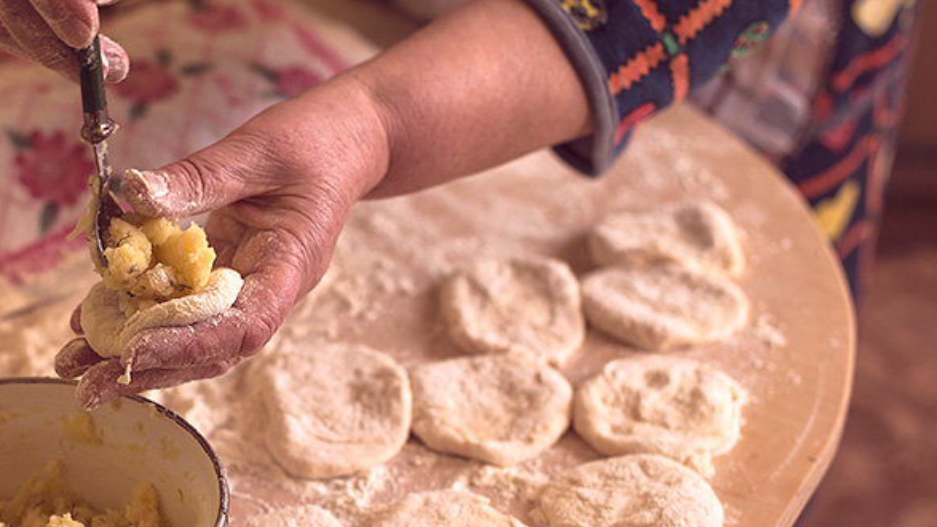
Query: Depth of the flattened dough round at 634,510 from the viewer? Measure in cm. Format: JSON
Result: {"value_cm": 87.1}
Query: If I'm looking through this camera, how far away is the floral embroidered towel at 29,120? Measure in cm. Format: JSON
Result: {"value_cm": 113.6}
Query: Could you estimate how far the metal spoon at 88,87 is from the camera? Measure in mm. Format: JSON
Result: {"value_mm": 826}
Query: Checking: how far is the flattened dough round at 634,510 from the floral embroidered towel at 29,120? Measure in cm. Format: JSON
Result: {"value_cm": 46.4}
